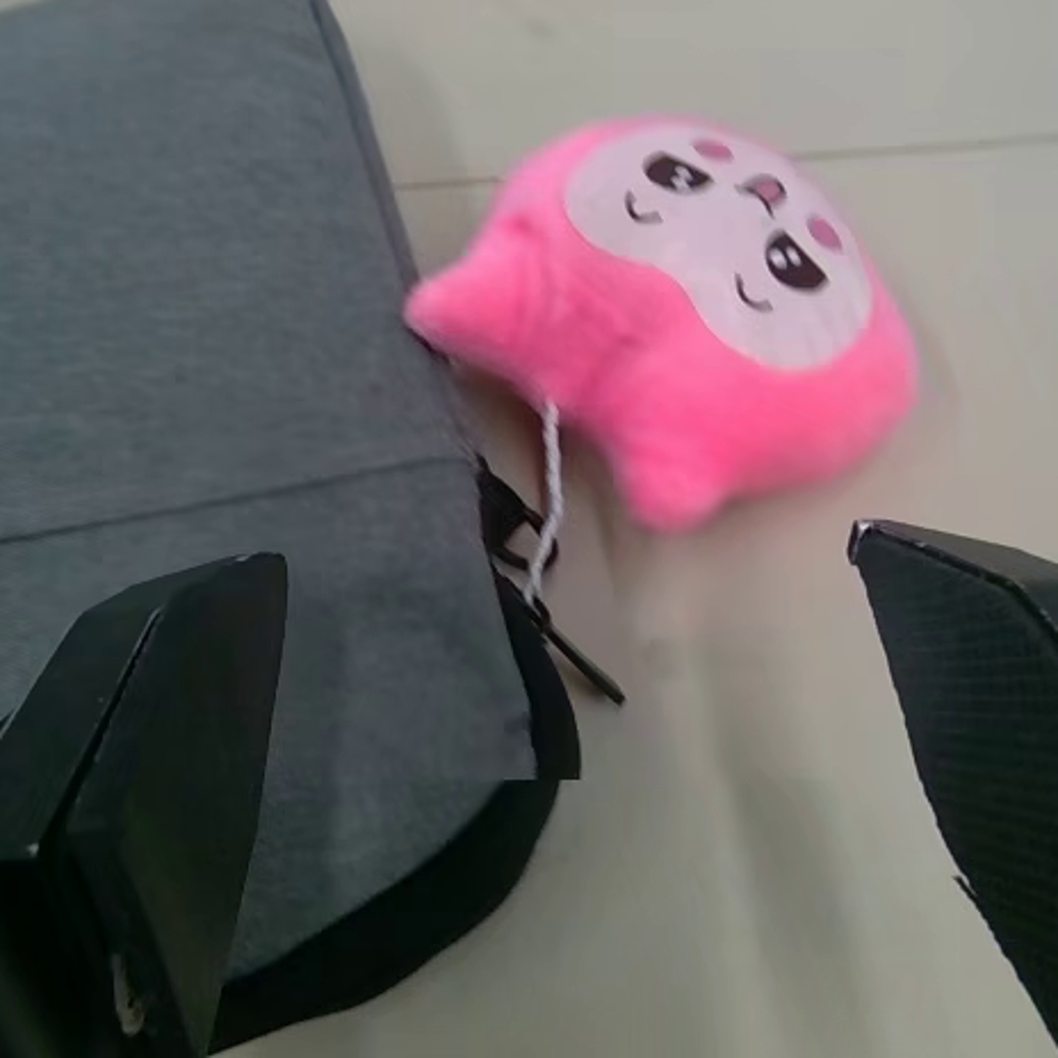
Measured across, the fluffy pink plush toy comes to 0.094 m.
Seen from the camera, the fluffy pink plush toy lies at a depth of 0.170 m.
